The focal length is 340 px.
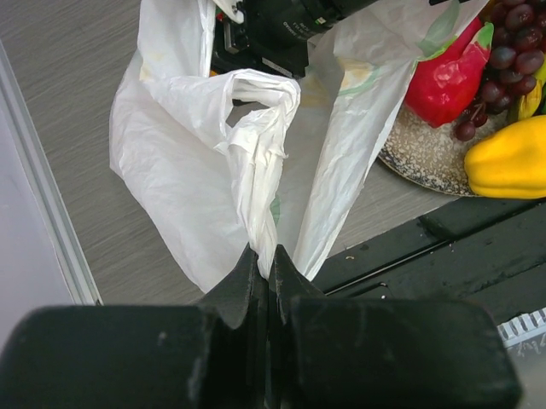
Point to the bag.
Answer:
(178, 170)

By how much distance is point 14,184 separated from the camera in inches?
18.73

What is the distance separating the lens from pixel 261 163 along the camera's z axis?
14.1 cm

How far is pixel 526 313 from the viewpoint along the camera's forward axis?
14.33 inches

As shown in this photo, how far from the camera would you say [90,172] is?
1.443 feet

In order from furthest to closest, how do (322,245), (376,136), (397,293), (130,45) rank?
(130,45) > (397,293) > (376,136) > (322,245)

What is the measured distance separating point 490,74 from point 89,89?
47.6cm

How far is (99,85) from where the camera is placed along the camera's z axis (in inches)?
17.55

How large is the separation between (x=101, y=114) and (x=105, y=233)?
6.21 inches

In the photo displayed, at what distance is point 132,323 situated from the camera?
33 millimetres

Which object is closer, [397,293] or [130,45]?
[397,293]

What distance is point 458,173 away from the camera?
0.374 metres

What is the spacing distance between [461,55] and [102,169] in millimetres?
427

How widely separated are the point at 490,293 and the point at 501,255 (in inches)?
1.77

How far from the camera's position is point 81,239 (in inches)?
17.18

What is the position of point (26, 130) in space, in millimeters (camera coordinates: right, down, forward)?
(-347, -106, 463)

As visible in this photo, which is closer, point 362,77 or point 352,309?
point 352,309

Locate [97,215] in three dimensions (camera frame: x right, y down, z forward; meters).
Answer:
(-0.230, 0.012, 0.435)
